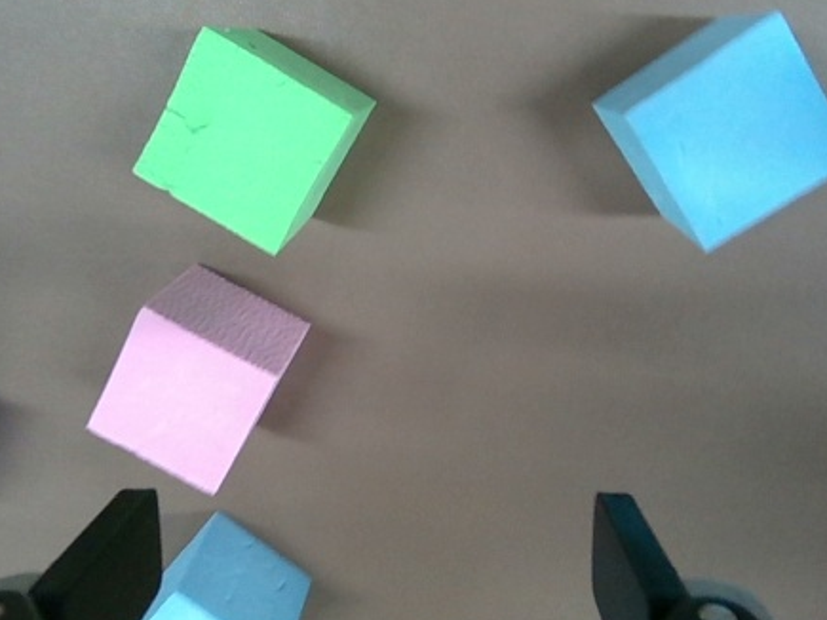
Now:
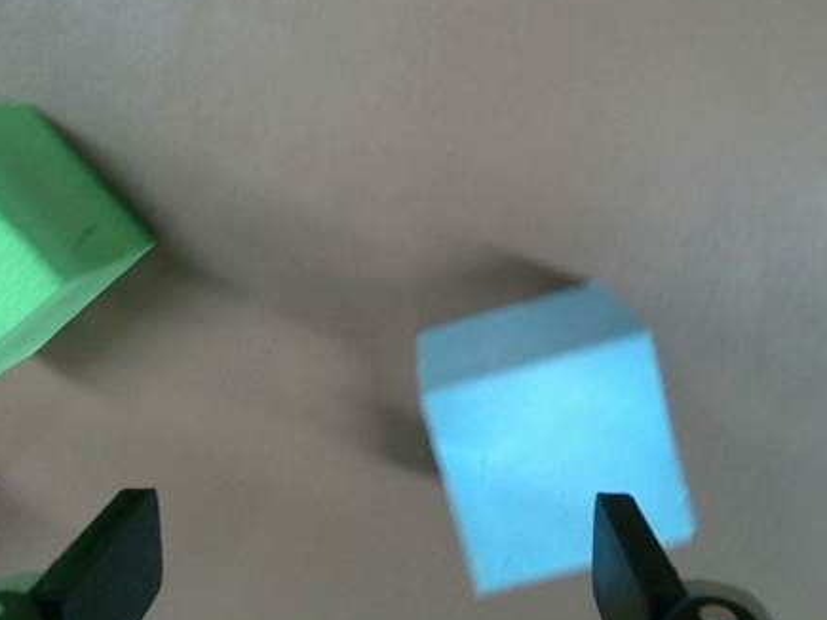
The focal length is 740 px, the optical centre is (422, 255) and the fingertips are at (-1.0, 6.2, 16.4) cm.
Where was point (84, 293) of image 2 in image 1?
[348, 141]
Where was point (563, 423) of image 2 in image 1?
[735, 98]
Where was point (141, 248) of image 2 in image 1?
[369, 105]
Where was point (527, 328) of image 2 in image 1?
[683, 56]
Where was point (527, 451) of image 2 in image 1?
[713, 131]
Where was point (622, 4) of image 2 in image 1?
out of view
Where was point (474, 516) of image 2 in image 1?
[687, 191]
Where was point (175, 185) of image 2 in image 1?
[379, 51]
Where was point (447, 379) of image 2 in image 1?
[637, 100]
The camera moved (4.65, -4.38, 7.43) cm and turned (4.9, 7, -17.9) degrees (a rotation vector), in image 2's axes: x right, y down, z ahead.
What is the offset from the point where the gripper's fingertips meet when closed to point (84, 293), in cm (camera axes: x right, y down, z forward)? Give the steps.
Match in image 1: (348, 141)
Lens distortion: small
With the camera's turn undone = (348, 141) rotated by (-4.9, -7, 17.9) degrees = (287, 171)
Disparity in x = 287 - 84 = 203 px
Pixels from centre = 287 - 422 = -135 px
Depth = (focal length · move right - pixels from centre · move ahead) / disparity = (740 · 4.65 - (-135) · 7.43) / 203 = (3441 - (-1003.05)) / 203 = 4444.05 / 203 = 21.9 cm
Right of the camera = (x - centre x) · depth / focal length = (84 - 422) · 21.9 / 740 = -10.0 cm
Down from the camera = (y - centre y) · depth / focal length = (293 - 255) · 21.9 / 740 = 1.1 cm
From the fingertips = (right, down, depth) - fingertips = (-10.0, 1.1, 21.9) - (-1.0, 6.2, 16.4) = (-9.0, -5.1, 5.5) cm
If I closed now, would that point be between the fingertips? no
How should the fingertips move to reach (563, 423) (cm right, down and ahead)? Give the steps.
Match in image 1: (735, 98)
Lens distortion: small
With the camera's turn undone = (735, 98) rotated by (-4.9, -7, 17.9) degrees = (654, 252)
Disparity in y = 252 - 423 = -171 px
Pixels from centre = 252 - 255 = -3 px
Depth = (focal length · move down - pixels from centre · move ahead) / disparity = (740 · (-4.38) - (-3) · 7.43) / (-171) = (-3241.2 - (-22.29)) / (-171) = -3218.91 / (-171) = 18.8 cm
Right of the camera = (x - centre x) · depth / focal length = (563 - 422) · 18.8 / 740 = 3.6 cm
Down from the camera = (y - centre y) · depth / focal length = (423 - 255) · 18.8 / 740 = 4.3 cm
From the fingertips = (right, down, depth) - fingertips = (3.6, 4.3, 18.8) - (-1.0, 6.2, 16.4) = (4.6, -1.9, 2.4) cm
If I closed now, would that point be between the fingertips? no
